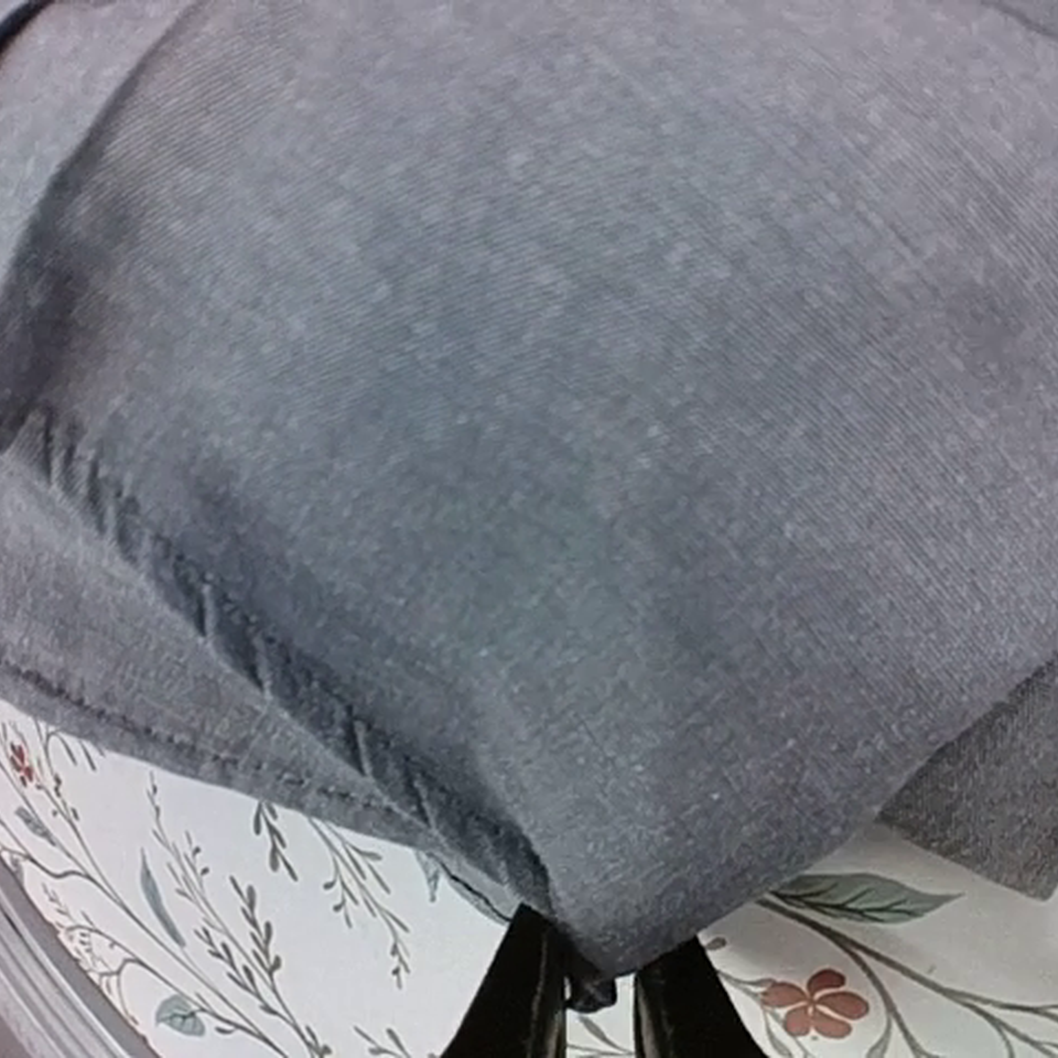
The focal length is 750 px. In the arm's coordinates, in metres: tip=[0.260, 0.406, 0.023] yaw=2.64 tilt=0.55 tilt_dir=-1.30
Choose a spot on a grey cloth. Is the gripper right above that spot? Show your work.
Grey cloth: at (591, 450)
Where the gripper would land: (598, 909)
Gap right in the picture: about -0.001 m
Gap up in the picture: about 0.061 m
Picture right, in the arm's axes = (cos(yaw), sin(yaw)) = (cos(2.64), sin(2.64)) = (-0.877, 0.481)
Picture up, in the arm's axes = (-sin(yaw), cos(yaw)) = (-0.481, -0.877)
Move = gap right * picture right + gap up * picture up = -0.001 * (-0.877, 0.481) + 0.061 * (-0.481, -0.877) = (-0.028, -0.054) m
Target = tip + move = (0.260, 0.406) + (-0.028, -0.054) = (0.232, 0.352) m
Distance to move = sqrt((-0.028)^2 + (-0.054)^2) = 0.061 m
Lined up (within 0.02 m)? 0.061 >= 0.02, so no
